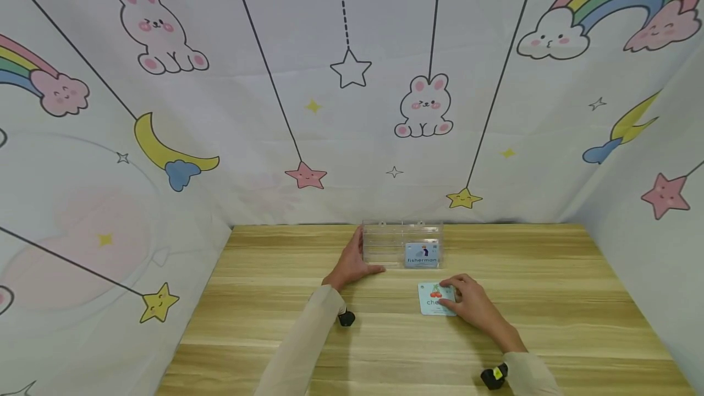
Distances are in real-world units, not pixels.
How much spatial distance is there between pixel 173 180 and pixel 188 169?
50mm

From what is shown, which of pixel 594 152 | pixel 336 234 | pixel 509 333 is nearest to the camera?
pixel 509 333

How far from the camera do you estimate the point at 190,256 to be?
2.119 feet

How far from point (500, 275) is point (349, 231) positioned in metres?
0.409

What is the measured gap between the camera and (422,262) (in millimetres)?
669

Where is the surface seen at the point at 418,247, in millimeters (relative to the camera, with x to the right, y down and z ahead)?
(151, 135, 654)

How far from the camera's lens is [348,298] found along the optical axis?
64.6 cm

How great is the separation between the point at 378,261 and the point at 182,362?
0.485m

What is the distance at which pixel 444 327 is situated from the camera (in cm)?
58.5

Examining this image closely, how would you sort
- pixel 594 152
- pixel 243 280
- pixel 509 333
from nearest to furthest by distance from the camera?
pixel 509 333
pixel 594 152
pixel 243 280

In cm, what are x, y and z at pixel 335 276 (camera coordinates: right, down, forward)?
(-4.8, 19.5, 60.5)

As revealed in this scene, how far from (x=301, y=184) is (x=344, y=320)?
36.7cm

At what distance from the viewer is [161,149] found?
0.582m

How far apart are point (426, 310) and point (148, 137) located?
0.724 m

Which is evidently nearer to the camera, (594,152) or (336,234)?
(594,152)

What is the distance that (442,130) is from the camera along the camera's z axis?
0.557 m

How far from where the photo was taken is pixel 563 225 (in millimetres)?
750

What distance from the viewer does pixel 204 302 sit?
0.654m

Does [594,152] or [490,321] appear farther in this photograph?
[594,152]

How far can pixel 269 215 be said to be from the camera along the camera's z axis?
2.588 ft

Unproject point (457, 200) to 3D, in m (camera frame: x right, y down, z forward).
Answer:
(0.268, 0.009, 0.718)

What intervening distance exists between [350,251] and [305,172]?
24.1 centimetres

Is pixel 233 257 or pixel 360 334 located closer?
pixel 360 334
